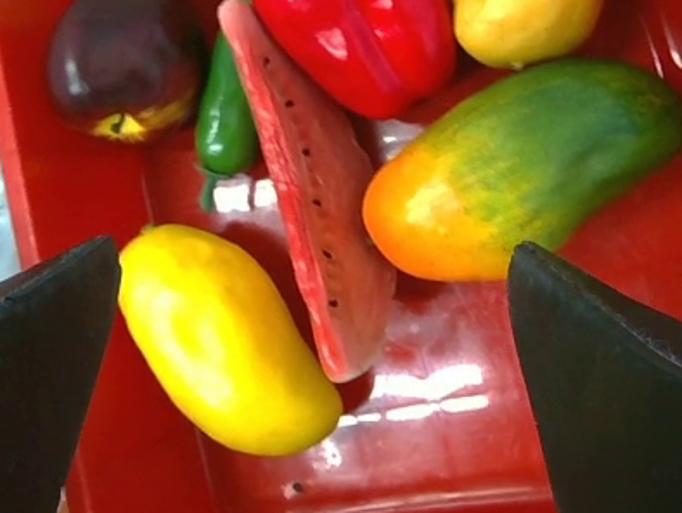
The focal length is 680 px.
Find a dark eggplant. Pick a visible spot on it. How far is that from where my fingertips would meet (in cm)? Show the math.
Where the fingertips would meet: at (307, 256), depth ≈ 14.9 cm
Dark eggplant: at (128, 45), depth ≈ 29.3 cm
Forward = object depth - fingertip depth = 29.3 - 14.9 = 14.4 cm
Right of the fingertips ≈ -8.2 cm
Down from the fingertips ≈ -7.3 cm
Total distance = sqrt(forward^2 + right^2 + down^2) = sqrt(14.4^2 + (-8.2)^2 + (-7.3)^2) = 18.1 cm
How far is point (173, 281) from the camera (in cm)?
29.1
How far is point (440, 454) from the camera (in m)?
0.301
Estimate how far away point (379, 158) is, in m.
0.310
